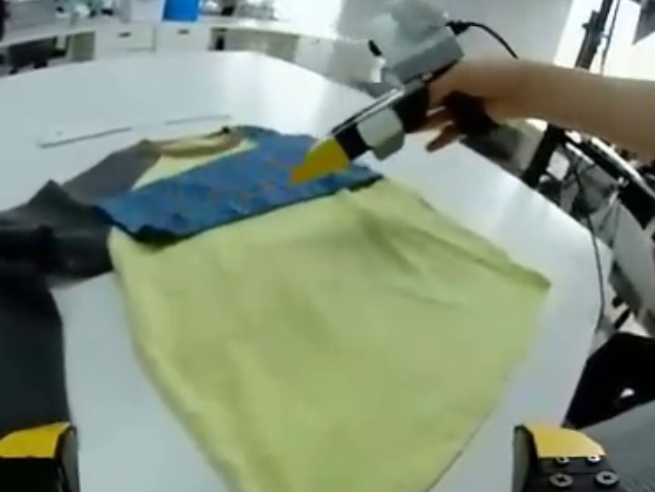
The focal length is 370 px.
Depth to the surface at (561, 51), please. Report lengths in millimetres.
I'd say 3441 millimetres.
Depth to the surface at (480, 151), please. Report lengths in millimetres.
I'd say 2527 millimetres.
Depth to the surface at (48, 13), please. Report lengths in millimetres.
I'd say 2146 millimetres.
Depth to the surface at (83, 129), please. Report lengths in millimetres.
I'd say 415 millimetres.
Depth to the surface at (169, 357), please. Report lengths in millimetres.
I'd say 193 millimetres.
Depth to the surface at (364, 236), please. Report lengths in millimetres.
I'd say 349 millimetres.
